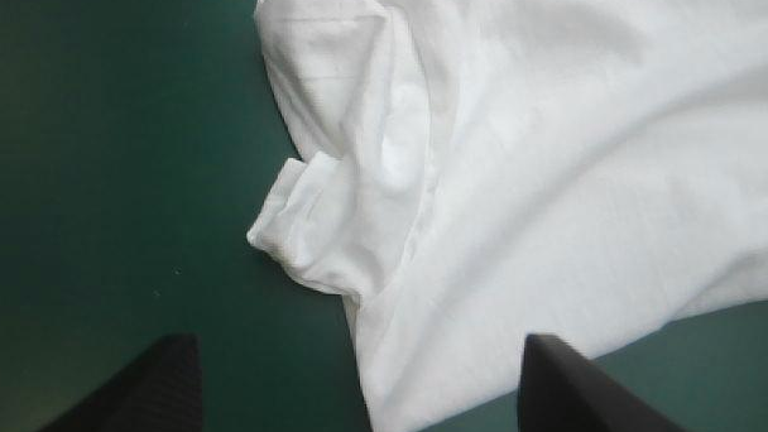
[request] Measure how far the rolled sleeve near (307, 225) is from the gripper's fingertips. Use centimetres. Format: JSON
[reply] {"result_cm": 16.7}
